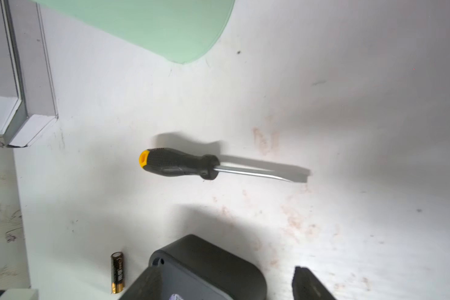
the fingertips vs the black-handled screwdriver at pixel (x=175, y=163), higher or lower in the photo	lower
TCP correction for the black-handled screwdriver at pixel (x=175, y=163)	4.4 centimeters left, 0.5 centimeters up
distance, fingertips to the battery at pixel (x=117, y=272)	24.1 centimeters
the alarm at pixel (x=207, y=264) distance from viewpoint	16.9 centimeters
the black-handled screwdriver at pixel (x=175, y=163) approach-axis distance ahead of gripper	10.0 centimeters
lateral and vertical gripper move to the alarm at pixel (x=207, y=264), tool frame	1.4 centimeters left, 5.8 centimeters down
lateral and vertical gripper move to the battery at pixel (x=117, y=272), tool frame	14.1 centimeters left, 15.6 centimeters down
